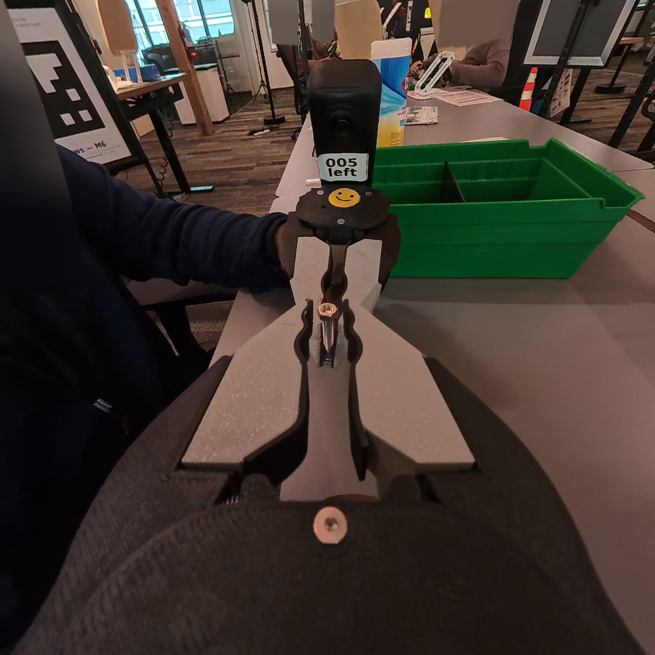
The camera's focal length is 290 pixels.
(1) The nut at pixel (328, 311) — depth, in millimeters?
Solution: 153 millimeters
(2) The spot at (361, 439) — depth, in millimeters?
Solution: 71 millimeters
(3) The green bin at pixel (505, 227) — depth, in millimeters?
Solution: 304 millimeters
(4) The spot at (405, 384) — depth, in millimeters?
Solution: 84 millimeters
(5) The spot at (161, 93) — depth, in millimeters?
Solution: 2075 millimeters
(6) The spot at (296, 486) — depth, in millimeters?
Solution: 213 millimeters
